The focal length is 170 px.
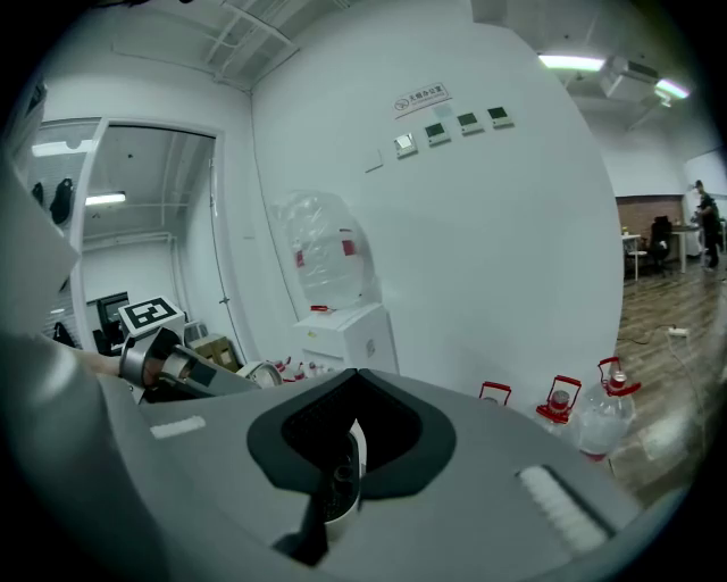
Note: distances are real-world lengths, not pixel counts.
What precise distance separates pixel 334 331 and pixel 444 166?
0.679 meters

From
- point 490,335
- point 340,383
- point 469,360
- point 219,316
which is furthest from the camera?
point 219,316

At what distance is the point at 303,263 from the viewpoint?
571 millimetres

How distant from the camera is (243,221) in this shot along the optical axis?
3.352 ft

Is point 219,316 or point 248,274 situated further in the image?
point 219,316

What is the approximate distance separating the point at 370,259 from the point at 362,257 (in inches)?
1.59

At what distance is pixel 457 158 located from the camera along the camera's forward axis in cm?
47.3

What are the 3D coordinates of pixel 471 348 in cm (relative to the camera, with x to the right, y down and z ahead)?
(42.6, 23.6, 59.2)

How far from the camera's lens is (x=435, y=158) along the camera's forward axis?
508 mm

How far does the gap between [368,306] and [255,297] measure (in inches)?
34.89

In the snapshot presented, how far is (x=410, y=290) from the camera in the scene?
67.2 cm

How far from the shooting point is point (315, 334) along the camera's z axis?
564 millimetres

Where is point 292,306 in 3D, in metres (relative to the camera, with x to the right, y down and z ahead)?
(-0.455, 0.113, 1.043)

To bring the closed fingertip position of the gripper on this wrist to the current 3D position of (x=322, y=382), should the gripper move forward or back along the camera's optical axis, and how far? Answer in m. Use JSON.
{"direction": "back", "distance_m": 0.018}

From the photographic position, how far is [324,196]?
557 mm

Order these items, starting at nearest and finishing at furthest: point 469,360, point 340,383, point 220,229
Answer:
point 340,383
point 469,360
point 220,229

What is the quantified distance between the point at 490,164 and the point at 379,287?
62.7 cm

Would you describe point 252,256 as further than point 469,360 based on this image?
Yes

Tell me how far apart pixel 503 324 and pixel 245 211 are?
1601 mm

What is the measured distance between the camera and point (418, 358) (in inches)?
28.14

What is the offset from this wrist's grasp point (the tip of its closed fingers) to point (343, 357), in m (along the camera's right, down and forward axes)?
(-0.057, 0.165, 0.411)

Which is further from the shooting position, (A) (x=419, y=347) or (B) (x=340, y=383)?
(A) (x=419, y=347)

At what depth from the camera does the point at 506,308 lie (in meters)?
0.504

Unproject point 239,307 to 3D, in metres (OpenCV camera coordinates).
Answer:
(-0.842, 0.127, 1.007)

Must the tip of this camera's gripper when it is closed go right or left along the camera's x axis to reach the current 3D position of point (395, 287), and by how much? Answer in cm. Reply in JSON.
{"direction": "right", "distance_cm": 13.9}

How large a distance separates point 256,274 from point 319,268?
81.7 centimetres

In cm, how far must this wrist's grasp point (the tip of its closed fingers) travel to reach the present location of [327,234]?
51.5
